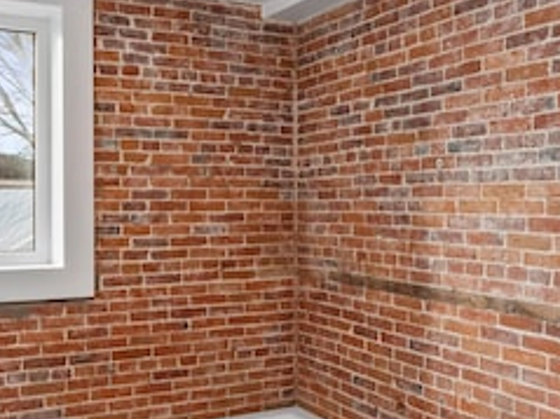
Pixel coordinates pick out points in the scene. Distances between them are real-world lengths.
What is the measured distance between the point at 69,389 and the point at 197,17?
206 cm

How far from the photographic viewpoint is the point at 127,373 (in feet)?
12.0

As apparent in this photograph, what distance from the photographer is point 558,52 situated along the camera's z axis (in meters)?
2.54

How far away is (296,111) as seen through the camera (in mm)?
4117

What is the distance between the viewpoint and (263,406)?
159 inches

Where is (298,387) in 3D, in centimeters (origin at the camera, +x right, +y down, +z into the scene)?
(11, 104, 411)

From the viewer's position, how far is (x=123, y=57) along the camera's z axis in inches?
143

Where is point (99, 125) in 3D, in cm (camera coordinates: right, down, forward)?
(-92, -43, 357)

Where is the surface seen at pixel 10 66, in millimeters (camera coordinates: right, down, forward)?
(-1342, -709, 3489)

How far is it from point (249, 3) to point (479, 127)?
1.69 m

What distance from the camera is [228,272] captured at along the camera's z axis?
393cm

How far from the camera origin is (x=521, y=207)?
2690 millimetres

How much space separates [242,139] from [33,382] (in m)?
1.68

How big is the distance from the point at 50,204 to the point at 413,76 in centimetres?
189

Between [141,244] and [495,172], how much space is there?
72.2 inches

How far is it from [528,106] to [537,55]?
0.19 m

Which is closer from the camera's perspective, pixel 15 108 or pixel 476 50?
pixel 476 50

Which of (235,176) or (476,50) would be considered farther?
(235,176)

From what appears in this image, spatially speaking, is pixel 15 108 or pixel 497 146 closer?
pixel 497 146

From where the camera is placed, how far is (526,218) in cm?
267

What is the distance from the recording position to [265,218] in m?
4.05
